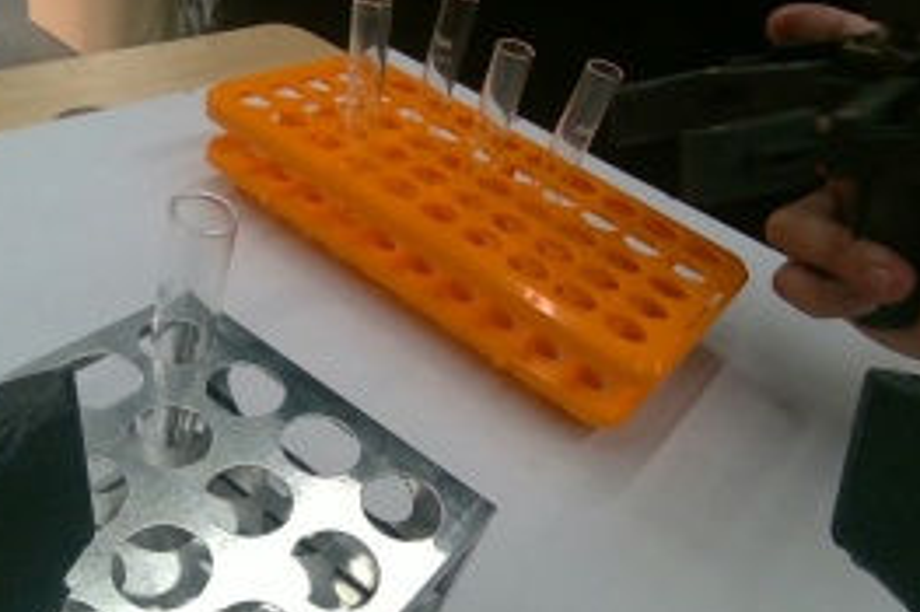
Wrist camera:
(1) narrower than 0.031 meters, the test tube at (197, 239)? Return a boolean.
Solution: true
